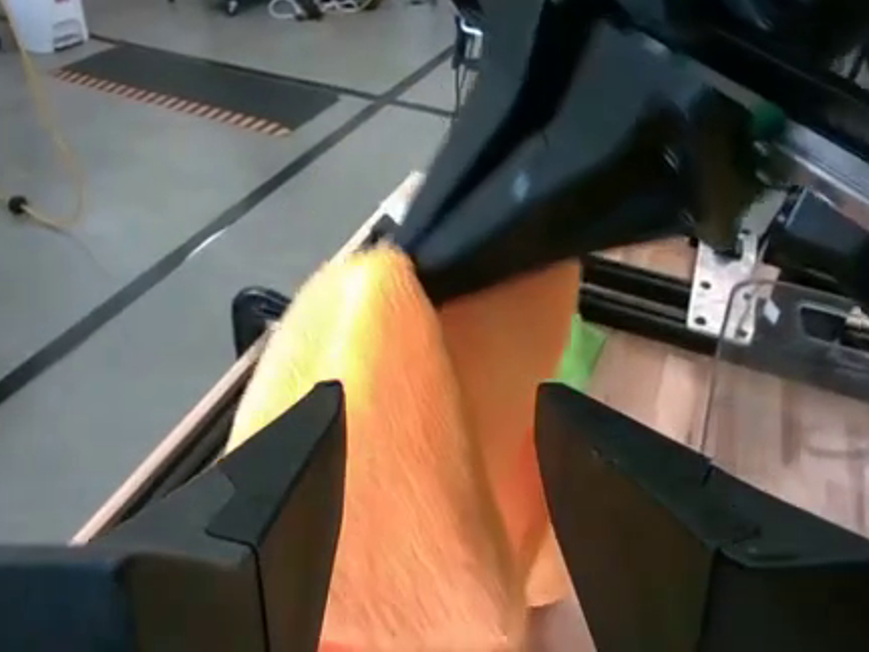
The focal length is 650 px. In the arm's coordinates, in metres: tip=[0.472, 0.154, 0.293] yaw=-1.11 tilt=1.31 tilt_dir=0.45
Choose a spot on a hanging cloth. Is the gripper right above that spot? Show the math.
Hanging cloth: pixel (419, 433)
Where the gripper would land: (434, 505)
Offset right in the picture ≈ -0.004 m
Offset up in the picture ≈ 0.013 m
Picture right, in the arm's axes = (cos(yaw), sin(yaw)) = (cos(-1.11), sin(-1.11)) = (0.445, -0.896)
Picture up, in the arm's axes = (-sin(yaw), cos(yaw)) = (0.896, 0.445)
Move = offset right · picture right + offset up · picture up = -0.004 · (0.445, -0.896) + 0.013 · (0.896, 0.445) = (0.010, 0.009) m
New position = tip + move = (0.472, 0.154) + (0.010, 0.009) = (0.482, 0.163) m
Length of the move = √(0.010² + 0.009²) = 0.013 m
Lined up (within 0.02 m)? 0.013 < 0.02, so yes
